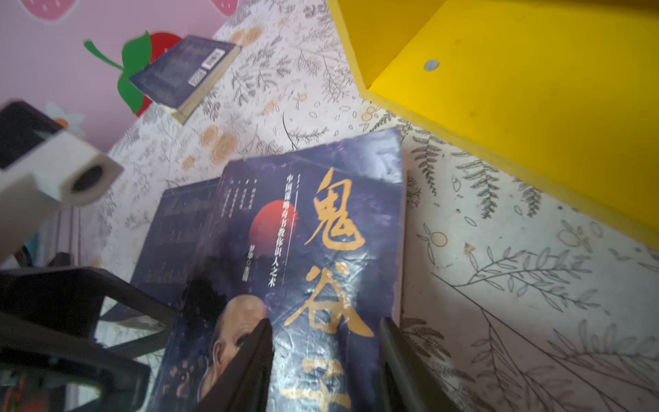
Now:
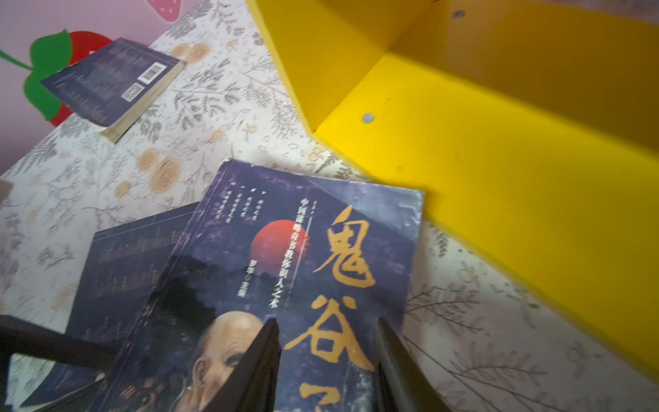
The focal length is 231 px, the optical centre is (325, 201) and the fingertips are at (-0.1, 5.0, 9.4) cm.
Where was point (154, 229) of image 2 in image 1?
[207, 192]
